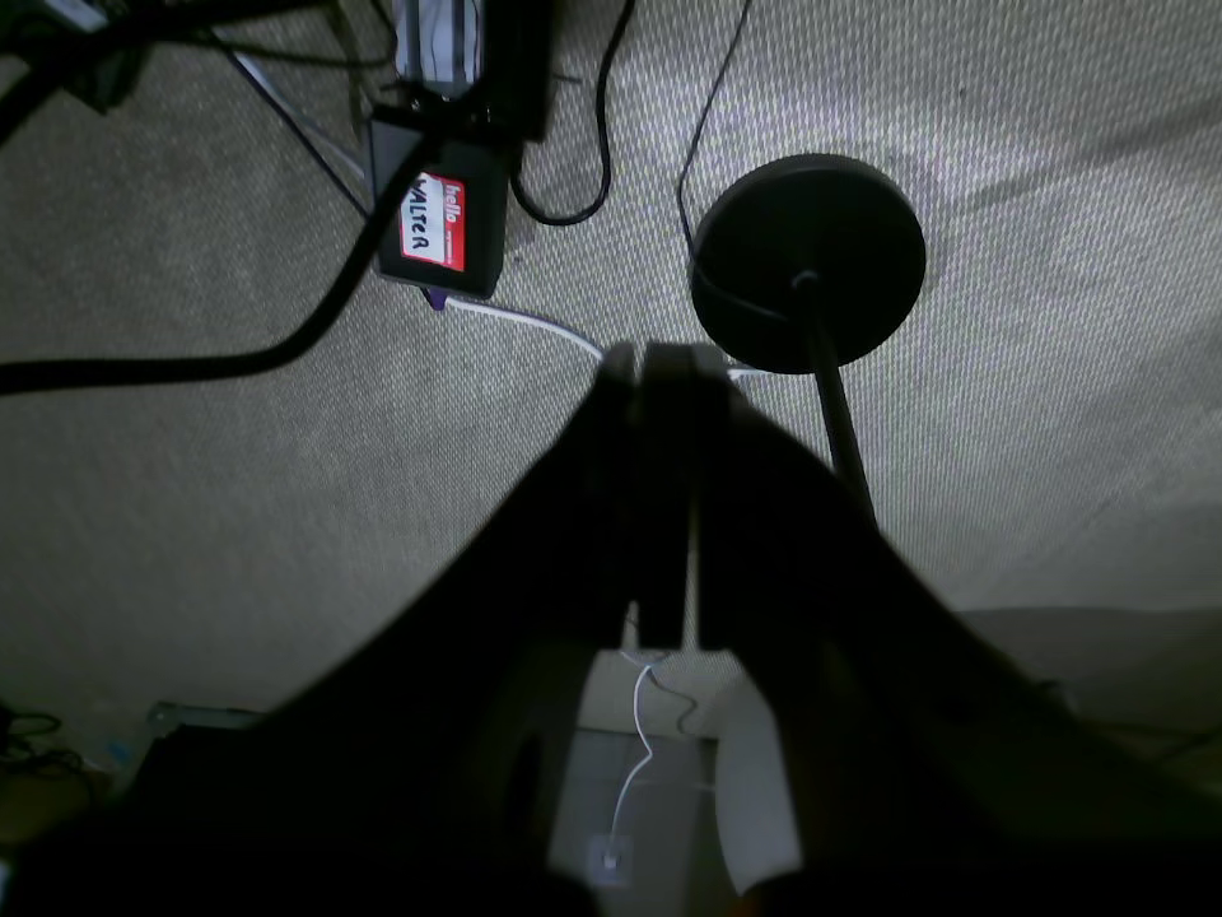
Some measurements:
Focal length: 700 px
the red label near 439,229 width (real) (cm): 5
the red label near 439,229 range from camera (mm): 533
